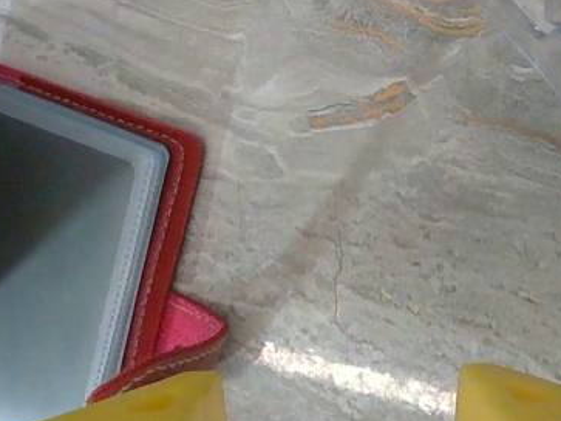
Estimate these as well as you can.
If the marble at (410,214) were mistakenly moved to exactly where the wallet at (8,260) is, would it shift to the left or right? Left.
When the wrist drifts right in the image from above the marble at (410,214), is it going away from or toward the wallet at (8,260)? Away from.
